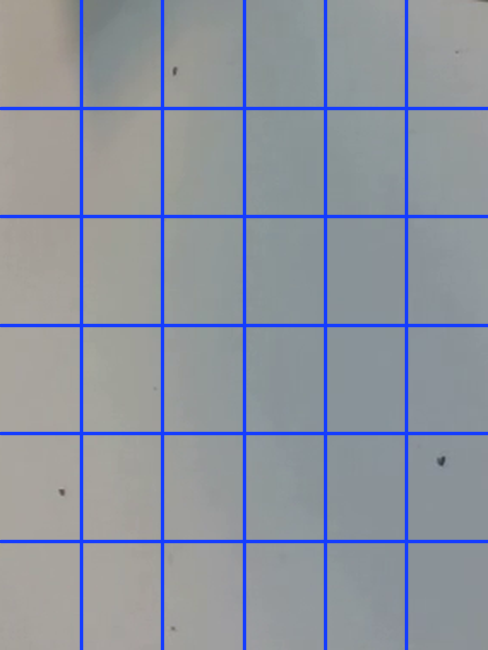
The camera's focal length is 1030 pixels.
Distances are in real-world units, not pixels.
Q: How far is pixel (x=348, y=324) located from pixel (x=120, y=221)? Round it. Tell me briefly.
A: Close to 13cm.
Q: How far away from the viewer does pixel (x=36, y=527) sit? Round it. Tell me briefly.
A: Roughly 49cm.
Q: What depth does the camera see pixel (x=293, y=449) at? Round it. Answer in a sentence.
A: It's roughly 34cm from the lens.
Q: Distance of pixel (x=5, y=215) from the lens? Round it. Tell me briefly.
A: 48cm or so.
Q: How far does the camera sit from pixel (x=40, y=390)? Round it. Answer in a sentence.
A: That's 47cm.
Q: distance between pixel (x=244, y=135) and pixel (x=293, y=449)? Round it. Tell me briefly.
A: About 11cm, straight-line.
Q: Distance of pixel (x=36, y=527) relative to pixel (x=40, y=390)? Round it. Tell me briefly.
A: approx 7cm
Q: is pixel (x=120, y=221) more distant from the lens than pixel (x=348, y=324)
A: yes
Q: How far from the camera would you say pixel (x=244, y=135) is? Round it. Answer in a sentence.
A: It's about 34cm away.
